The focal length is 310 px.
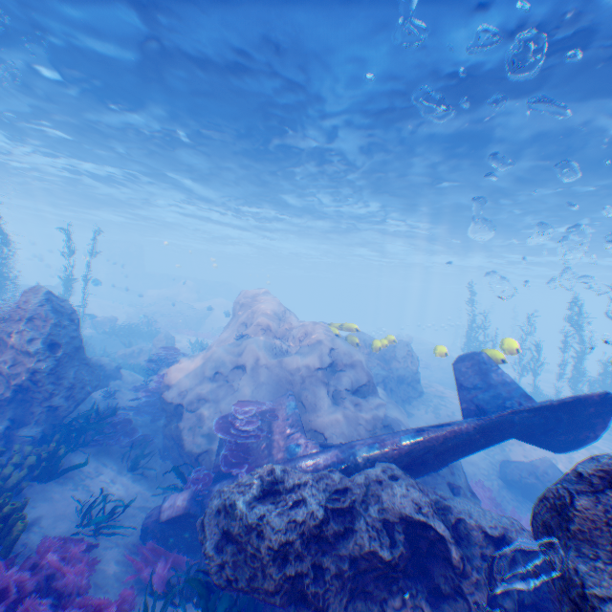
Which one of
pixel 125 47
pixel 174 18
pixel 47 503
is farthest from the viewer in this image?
pixel 125 47

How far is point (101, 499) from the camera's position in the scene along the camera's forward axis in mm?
7102

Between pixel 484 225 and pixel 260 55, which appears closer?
pixel 260 55

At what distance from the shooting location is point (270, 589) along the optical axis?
4.07 m

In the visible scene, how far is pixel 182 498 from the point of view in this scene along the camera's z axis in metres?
7.11

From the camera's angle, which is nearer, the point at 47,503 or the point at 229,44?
the point at 47,503

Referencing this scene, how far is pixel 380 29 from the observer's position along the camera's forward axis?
26.6ft

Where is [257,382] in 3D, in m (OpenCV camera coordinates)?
(-1.68, 2.68, 10.65)

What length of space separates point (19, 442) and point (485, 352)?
12.8 m

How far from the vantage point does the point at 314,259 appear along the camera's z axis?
57281 millimetres

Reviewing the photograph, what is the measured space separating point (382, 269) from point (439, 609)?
57.8 metres

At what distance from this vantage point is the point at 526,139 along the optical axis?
12.2 meters

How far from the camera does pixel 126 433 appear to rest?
9891mm

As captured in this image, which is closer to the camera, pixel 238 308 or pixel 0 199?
pixel 238 308

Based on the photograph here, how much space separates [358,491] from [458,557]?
4.86 ft

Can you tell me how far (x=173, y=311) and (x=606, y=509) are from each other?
123 feet

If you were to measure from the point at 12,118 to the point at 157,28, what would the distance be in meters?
12.6

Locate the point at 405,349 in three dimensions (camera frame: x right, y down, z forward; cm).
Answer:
(566, 246, 1733)

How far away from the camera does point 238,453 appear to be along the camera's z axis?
26.2 ft

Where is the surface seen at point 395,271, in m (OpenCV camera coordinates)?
(17.52, -6.84, 59.97)

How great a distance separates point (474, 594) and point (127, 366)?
1838 cm

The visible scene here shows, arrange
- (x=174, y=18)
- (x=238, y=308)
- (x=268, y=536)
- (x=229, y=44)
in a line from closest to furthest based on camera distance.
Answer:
(x=268, y=536)
(x=174, y=18)
(x=229, y=44)
(x=238, y=308)

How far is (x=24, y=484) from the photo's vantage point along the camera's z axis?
6.70m
